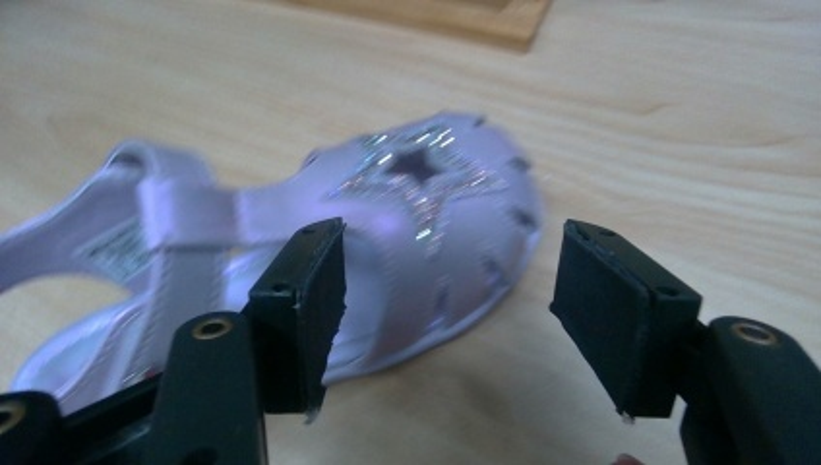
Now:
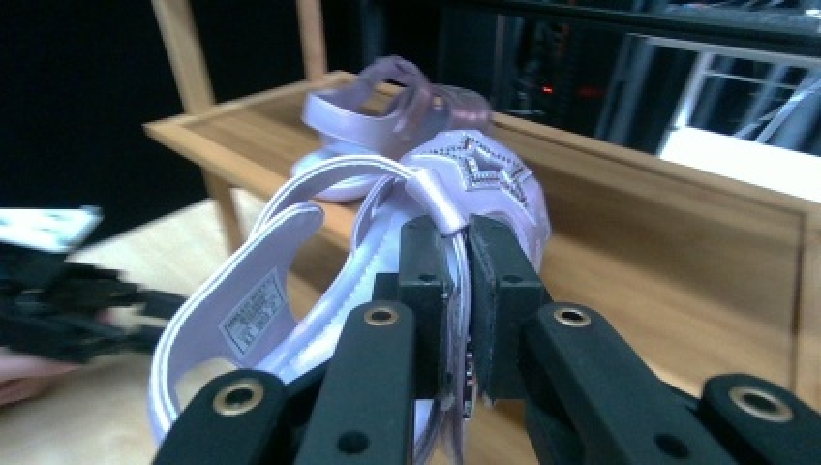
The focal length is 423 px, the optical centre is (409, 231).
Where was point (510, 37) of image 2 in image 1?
out of view
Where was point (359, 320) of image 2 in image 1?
on the gripper
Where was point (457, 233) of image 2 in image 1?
moved
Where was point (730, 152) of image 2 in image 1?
out of view
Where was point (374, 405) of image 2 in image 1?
on the gripper
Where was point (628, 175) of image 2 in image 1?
out of view
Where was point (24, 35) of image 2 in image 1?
out of view
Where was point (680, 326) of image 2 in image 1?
out of view
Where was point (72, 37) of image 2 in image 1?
out of view
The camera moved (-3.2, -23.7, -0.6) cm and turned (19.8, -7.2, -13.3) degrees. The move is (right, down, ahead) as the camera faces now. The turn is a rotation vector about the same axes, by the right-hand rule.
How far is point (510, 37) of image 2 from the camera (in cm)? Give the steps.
Match in image 1: out of view, so can't triangulate
Estimated depth ≈ 144.2 cm
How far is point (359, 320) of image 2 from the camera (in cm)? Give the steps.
Match in image 1: it moves with the camera, so can't triangulate
Estimated depth ≈ 7.1 cm
